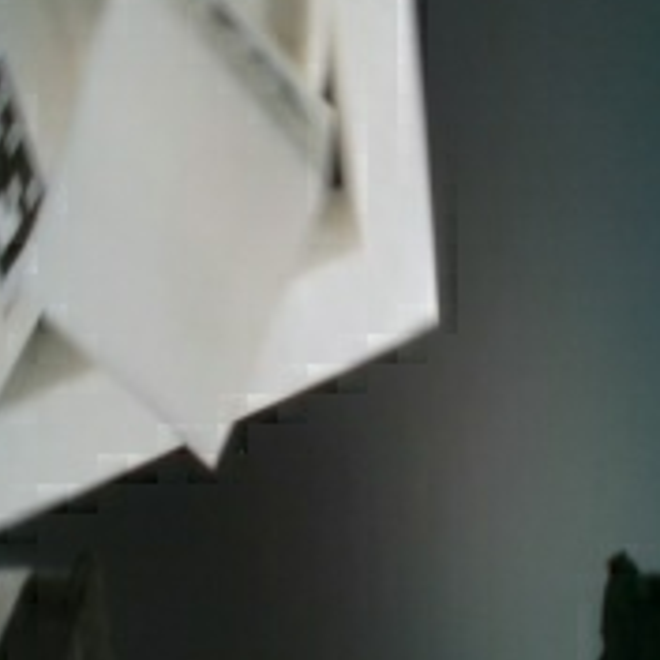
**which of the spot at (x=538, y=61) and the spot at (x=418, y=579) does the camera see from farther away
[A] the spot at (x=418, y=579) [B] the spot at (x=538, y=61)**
[A]

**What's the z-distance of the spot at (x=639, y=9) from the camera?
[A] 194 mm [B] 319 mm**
[A]

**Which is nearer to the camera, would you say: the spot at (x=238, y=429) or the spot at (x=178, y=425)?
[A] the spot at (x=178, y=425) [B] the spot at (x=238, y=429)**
[A]

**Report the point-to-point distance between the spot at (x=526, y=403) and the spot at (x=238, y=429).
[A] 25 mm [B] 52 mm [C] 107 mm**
[C]

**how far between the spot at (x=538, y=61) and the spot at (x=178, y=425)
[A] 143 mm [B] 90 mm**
[A]

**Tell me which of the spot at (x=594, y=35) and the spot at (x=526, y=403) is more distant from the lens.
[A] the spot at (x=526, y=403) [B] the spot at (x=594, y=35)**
[A]

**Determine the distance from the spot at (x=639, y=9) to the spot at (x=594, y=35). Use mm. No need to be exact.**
16 mm

